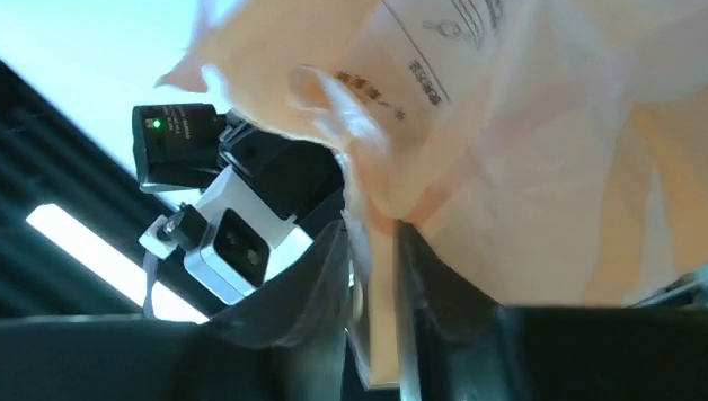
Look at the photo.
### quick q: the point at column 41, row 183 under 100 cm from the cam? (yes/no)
No.

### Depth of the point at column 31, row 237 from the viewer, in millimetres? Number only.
2159

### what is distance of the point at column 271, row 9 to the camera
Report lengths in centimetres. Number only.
16.8

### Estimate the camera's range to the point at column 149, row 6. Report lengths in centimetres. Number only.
91.7

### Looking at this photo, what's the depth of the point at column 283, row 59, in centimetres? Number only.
16.5

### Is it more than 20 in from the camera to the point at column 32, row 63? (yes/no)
Yes.

